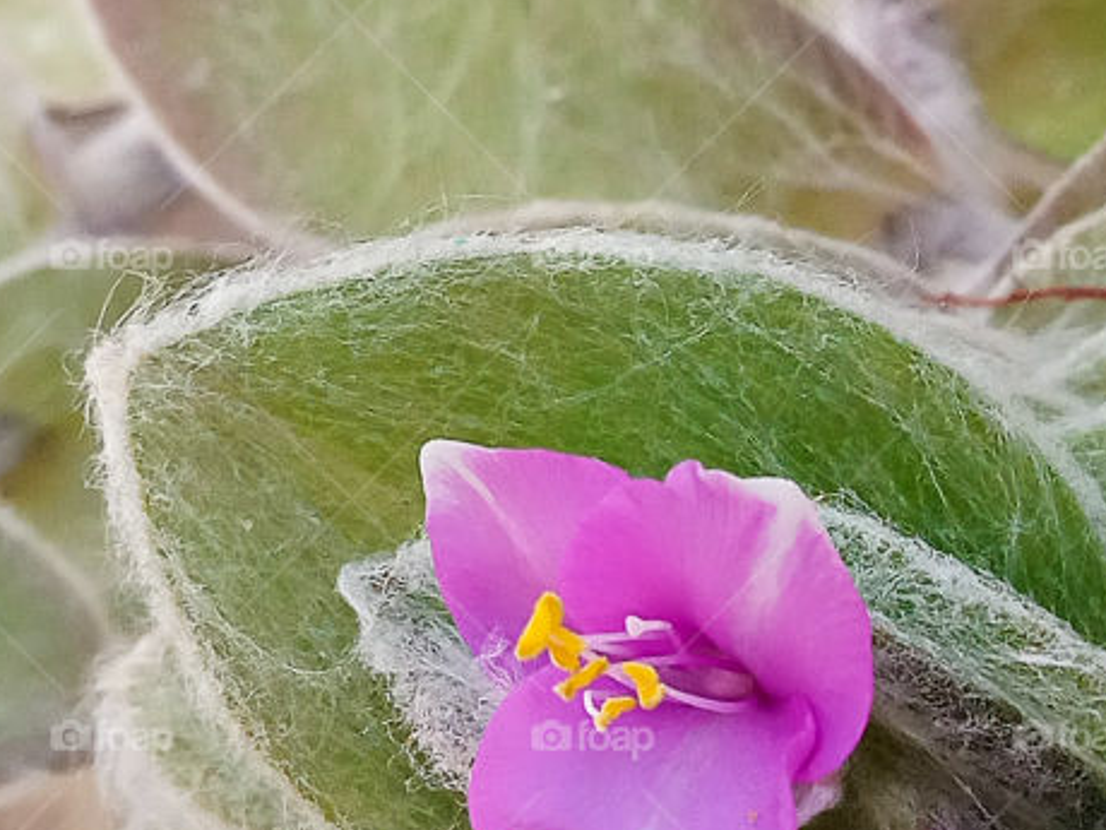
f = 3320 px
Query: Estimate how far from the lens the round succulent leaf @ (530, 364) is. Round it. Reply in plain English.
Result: Roughly 6in.
